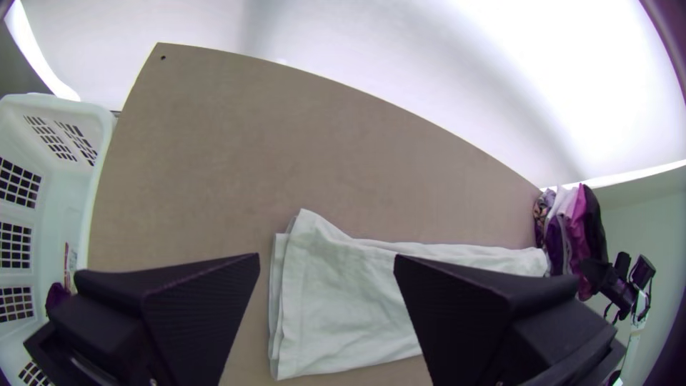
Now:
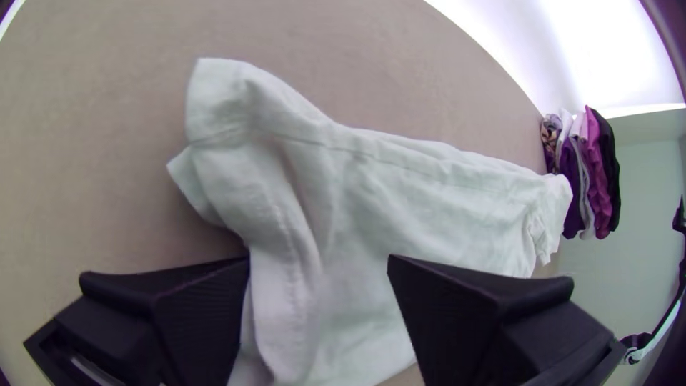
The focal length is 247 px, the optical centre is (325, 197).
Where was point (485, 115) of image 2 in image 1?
[464, 212]
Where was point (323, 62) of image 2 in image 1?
[354, 199]
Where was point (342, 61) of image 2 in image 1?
[365, 197]
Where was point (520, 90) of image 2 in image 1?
[516, 176]
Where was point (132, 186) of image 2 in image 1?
[262, 256]
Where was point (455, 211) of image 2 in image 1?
hidden
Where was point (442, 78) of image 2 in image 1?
[430, 194]
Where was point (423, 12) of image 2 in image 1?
[428, 138]
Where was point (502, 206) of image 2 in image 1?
hidden
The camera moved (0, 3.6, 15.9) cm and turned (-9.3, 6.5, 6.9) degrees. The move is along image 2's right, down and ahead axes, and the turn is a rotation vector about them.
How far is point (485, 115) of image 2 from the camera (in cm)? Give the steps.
Same point in image 1: (464, 212)
Lens distortion: too large to triangulate
Estimated depth ≈ 24.0 cm
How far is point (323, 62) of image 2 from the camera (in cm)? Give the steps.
Same point in image 1: (354, 199)
Lens distortion: too large to triangulate
Estimated depth ≈ 13.8 cm
